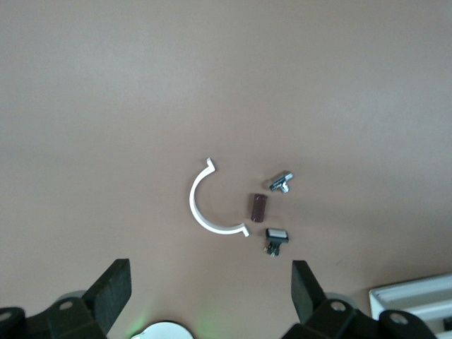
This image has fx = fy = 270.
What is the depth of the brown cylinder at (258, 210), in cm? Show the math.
Actual size ≈ 6.5 cm
Endpoints: (256, 222), (261, 194)
Apparent size = √((261 - 256)² + (222 - 194)²) = 28 px
Depth = focal length · actual size / apparent size = 270 · 6.5 / 28 = 62.7 cm
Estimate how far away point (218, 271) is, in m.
0.677
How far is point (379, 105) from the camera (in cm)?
59.3
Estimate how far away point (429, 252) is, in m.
0.671
